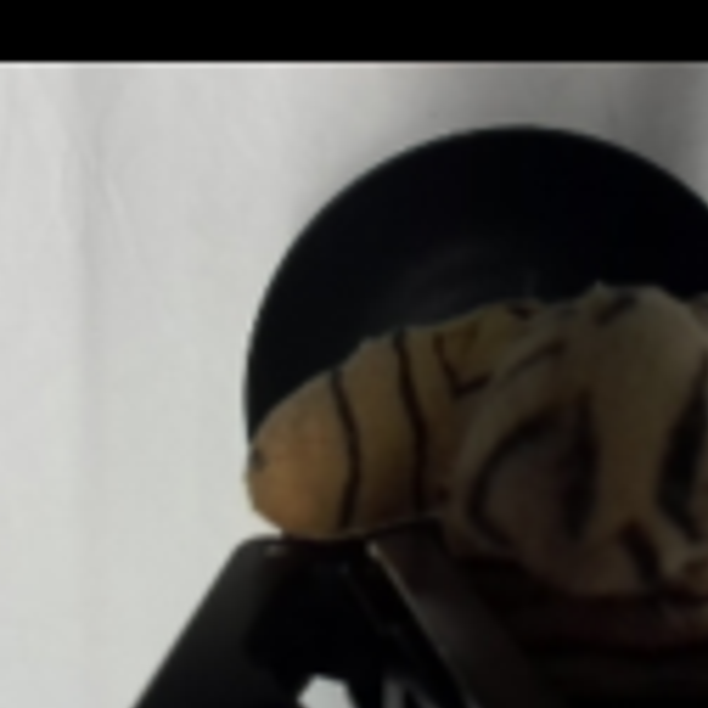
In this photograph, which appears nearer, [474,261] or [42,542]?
[474,261]

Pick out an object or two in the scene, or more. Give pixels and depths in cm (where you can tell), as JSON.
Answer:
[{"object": "tiger", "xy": [531, 446]}, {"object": "round black bowl", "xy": [463, 250], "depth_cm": 27.4}]

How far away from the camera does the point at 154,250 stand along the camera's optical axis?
0.30 metres

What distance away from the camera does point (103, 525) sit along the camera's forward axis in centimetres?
30.9

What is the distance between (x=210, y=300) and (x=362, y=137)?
0.09 m

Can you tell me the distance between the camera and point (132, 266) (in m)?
0.30

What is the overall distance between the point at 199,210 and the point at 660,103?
187 mm

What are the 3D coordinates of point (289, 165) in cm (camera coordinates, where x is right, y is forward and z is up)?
(-2.6, 28.8, 7.6)

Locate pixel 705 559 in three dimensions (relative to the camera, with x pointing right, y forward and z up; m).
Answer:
(0.047, 0.087, -0.028)

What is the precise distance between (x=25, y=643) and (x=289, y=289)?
0.22m

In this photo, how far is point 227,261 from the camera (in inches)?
11.56

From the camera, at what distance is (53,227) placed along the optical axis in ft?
0.99

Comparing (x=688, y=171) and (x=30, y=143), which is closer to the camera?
(x=688, y=171)

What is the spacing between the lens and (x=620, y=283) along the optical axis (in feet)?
0.84

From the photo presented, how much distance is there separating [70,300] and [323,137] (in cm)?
12.9

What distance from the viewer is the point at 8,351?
1.015 feet

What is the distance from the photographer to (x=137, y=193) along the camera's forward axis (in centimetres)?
29.7
